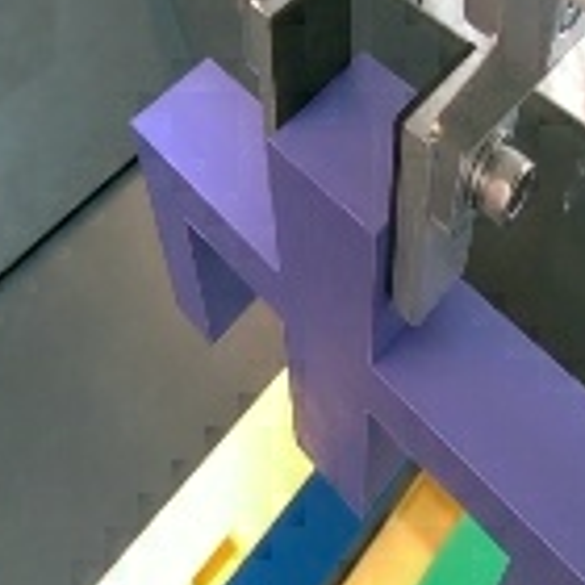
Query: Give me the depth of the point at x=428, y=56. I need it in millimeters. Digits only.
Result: 410
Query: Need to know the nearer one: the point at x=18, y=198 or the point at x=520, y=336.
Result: point at x=520, y=336
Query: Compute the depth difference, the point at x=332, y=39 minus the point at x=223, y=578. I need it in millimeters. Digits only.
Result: -213
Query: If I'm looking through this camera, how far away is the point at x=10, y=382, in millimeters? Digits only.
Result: 480
